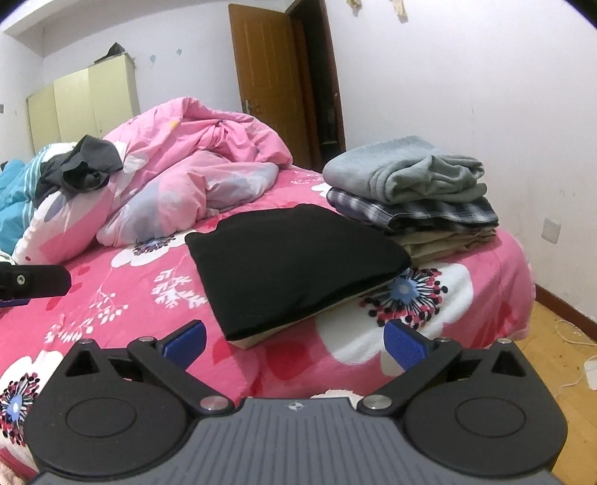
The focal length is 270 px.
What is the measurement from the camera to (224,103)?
2.25 meters

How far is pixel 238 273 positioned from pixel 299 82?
2647mm

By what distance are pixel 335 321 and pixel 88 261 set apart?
0.70 meters

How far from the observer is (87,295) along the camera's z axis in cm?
46.2

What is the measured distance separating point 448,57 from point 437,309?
4.057 feet

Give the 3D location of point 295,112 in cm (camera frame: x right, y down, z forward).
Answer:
(-1.1, -137.4, 241.4)

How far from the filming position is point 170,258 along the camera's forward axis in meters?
0.56

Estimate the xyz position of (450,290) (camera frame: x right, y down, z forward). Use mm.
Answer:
(208, 45, 338)

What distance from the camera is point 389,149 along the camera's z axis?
476 mm

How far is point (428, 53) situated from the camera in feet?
3.22

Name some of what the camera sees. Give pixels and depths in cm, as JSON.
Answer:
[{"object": "pillow", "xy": [63, 224], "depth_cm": 55.4}, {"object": "heaped pink duvet", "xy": [202, 157], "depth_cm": 91.0}, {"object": "floral bedspread", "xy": [123, 291], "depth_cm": 44.9}, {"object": "dark grey garment", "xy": [84, 166], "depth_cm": 56.2}]

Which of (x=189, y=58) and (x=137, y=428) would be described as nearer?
(x=137, y=428)

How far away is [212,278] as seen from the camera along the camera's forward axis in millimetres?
300

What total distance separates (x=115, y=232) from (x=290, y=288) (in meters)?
0.61

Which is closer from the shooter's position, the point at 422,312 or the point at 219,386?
the point at 219,386

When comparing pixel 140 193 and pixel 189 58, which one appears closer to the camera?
pixel 140 193

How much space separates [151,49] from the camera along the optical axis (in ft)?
5.88

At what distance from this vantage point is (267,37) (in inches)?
76.08
